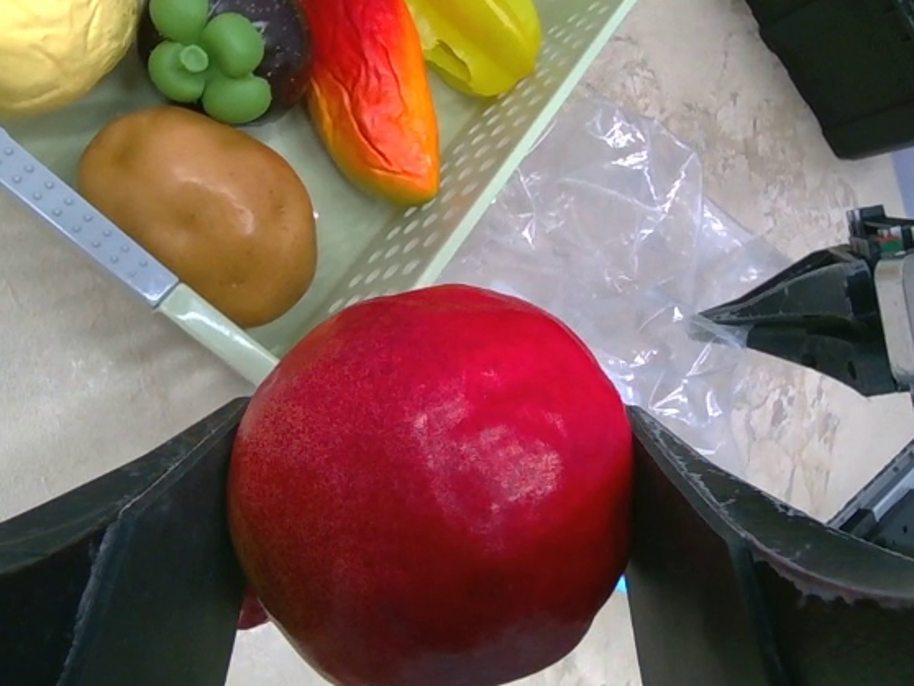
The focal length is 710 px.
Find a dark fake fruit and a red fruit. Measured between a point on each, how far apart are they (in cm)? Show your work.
Dark fake fruit: at (223, 27), depth ≈ 24.3 cm
Red fruit: at (430, 511), depth ≈ 9.8 cm
Gap across the image ≈ 14.8 cm
Depth gap = 24.3 - 9.8 = 14.5 cm
Distance = √(gap across the image² + depth gap²) = √(14.8² + 14.5²) = 20.7 cm
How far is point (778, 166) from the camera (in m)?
0.548
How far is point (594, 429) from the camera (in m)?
0.113
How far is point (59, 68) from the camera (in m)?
0.220
